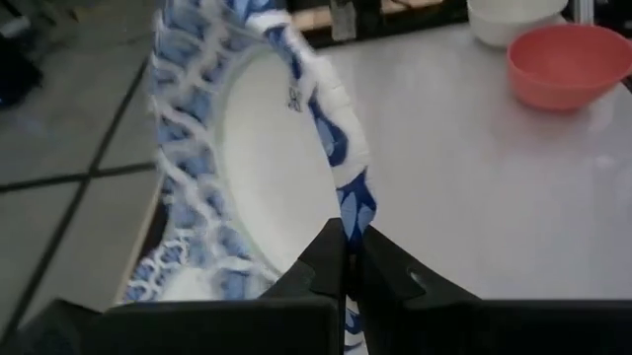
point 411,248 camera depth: 41.1 cm
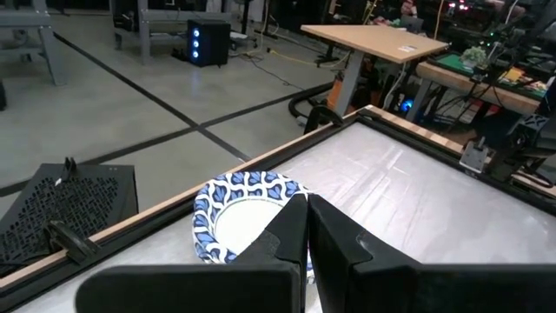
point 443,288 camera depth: 3.6 cm
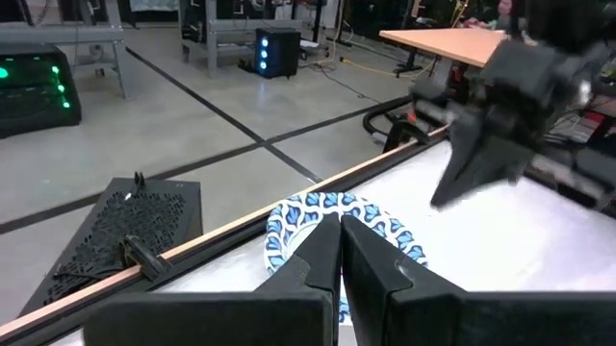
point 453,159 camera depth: 28.5 cm
